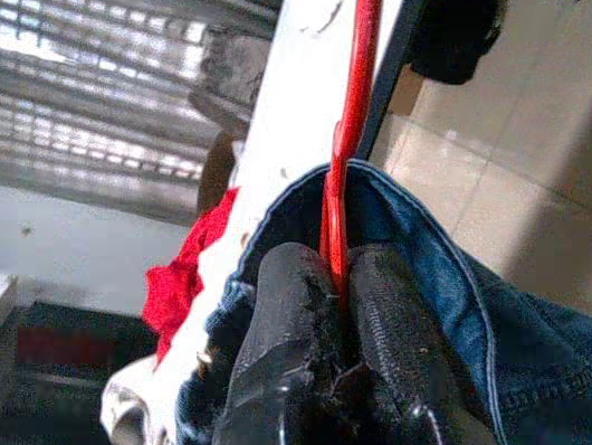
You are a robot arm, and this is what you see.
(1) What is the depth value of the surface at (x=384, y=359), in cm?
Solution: 6.0 centimeters
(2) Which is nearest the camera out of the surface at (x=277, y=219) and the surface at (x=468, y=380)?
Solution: the surface at (x=468, y=380)
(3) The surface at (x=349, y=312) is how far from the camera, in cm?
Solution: 7.3 centimeters
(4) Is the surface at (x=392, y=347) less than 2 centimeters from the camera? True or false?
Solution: false
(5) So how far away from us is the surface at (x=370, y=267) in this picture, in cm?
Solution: 7.8 centimeters
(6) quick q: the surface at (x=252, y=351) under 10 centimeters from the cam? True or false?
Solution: true
